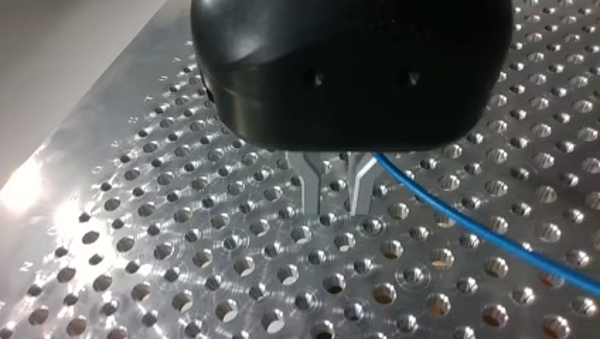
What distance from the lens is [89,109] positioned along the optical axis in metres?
0.27

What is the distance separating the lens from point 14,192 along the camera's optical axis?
234 millimetres

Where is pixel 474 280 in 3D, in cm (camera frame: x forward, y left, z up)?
(17.0, -6.7, -3.9)

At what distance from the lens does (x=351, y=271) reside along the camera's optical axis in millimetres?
179

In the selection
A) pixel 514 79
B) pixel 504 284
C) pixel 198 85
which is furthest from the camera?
pixel 198 85

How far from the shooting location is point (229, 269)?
18.7 cm

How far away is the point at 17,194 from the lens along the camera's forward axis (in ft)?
0.77

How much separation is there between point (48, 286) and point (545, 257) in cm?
21.2

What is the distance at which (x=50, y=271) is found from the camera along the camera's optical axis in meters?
0.20

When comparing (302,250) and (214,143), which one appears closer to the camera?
(302,250)

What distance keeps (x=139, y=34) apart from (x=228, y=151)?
15.6 cm

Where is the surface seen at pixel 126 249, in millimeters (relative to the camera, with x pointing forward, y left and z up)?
(202, 83, -31)

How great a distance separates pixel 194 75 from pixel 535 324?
0.764ft

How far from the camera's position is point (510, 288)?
166mm

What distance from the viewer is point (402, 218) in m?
0.20

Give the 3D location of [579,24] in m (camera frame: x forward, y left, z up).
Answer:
(0.259, -0.165, 0.095)

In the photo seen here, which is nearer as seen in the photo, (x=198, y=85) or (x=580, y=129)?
(x=580, y=129)

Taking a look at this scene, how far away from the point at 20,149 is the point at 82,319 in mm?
160

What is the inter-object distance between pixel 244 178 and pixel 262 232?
0.04m

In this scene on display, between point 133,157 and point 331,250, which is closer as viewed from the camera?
point 331,250

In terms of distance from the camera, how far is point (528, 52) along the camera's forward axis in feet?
0.81

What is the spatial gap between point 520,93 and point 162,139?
0.20m

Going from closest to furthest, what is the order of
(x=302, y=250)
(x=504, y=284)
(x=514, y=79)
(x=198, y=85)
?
1. (x=504, y=284)
2. (x=302, y=250)
3. (x=514, y=79)
4. (x=198, y=85)
